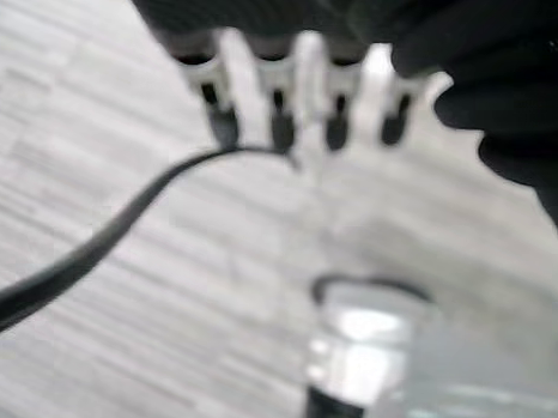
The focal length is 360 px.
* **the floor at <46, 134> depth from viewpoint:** 614 millimeters
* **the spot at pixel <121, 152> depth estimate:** 601 millimeters
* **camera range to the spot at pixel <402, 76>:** 71 millimeters
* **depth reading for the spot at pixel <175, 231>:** 577 millimeters
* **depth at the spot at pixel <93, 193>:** 590 millimeters
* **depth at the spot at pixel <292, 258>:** 557 millimeters
